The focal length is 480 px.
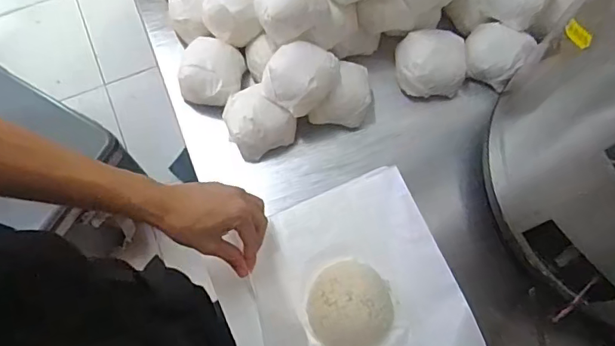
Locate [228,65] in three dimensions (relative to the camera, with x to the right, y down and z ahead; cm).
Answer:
(-9.9, -13.5, 60.0)

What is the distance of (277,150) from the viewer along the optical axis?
618 mm

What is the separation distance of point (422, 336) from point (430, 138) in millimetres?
243

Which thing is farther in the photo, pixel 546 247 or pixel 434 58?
pixel 434 58

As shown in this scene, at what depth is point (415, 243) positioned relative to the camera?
552mm

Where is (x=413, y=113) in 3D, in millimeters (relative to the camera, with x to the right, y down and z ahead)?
(141, -80, 636)

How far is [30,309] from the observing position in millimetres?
408

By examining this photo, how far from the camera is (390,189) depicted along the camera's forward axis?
0.57 metres

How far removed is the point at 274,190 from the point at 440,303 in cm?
23.3

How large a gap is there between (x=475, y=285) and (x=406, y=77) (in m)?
0.27

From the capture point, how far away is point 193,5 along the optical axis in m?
0.61

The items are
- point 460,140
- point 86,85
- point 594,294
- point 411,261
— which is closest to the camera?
point 594,294

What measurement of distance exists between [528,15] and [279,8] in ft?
1.04

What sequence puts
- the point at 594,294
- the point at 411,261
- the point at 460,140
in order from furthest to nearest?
1. the point at 460,140
2. the point at 411,261
3. the point at 594,294

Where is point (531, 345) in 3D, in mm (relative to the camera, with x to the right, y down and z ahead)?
(247, 190, 528)

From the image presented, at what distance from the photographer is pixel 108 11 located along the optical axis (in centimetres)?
169.8

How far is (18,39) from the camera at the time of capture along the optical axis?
5.667 ft

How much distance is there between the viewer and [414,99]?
64.0 cm

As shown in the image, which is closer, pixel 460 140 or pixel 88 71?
pixel 460 140

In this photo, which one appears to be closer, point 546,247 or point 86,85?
point 546,247

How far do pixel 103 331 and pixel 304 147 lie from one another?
1.026 ft

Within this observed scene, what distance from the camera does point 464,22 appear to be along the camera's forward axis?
63.5cm

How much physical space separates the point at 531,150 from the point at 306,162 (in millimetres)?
258
